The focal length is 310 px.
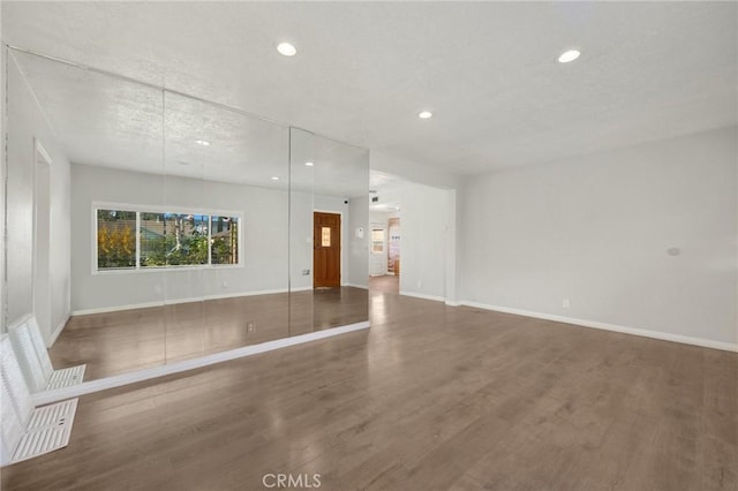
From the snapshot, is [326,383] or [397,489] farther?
[326,383]

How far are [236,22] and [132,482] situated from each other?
111 inches

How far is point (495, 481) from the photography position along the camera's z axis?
1734 millimetres

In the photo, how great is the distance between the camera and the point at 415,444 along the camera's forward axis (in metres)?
2.03

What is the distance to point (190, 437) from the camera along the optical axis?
2.11m

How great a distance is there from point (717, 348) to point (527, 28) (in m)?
4.70

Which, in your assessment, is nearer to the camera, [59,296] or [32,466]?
[32,466]

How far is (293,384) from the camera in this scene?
2889mm

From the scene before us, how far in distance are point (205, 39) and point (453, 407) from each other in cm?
333

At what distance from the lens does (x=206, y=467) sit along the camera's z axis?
1.82m

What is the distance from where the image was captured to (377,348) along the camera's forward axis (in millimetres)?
3877

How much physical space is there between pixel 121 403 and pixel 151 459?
3.12 feet

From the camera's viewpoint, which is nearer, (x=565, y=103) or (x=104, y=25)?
(x=104, y=25)

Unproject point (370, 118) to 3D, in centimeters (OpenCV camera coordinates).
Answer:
(2, -147, 361)

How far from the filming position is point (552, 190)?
213 inches

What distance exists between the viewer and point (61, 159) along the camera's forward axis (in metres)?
3.08

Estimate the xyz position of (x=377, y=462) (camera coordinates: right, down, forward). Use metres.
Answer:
(0.05, 1.30, 1.87)

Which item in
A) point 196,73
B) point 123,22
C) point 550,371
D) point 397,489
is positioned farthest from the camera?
point 550,371

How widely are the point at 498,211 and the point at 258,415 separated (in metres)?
5.44

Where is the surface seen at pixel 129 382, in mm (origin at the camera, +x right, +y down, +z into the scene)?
(-2228, 1272, 2904)

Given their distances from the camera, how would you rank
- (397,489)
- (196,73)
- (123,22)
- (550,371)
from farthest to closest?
(550,371) → (196,73) → (123,22) → (397,489)

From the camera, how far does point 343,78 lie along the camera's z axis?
9.04 ft

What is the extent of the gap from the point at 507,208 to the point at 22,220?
6541 millimetres
